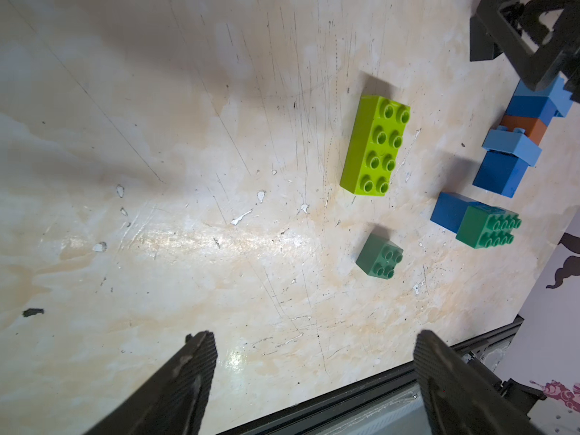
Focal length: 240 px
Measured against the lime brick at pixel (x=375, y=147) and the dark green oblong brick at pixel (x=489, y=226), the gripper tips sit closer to the lime brick.
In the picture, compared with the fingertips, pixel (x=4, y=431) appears lower.
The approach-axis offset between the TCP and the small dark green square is 11.4 centimetres.
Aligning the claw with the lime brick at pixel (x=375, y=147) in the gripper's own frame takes 4.5 centimetres to the right and 4.7 centimetres up.
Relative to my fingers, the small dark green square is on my right.
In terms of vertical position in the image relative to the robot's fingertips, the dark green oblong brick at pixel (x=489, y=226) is further up.
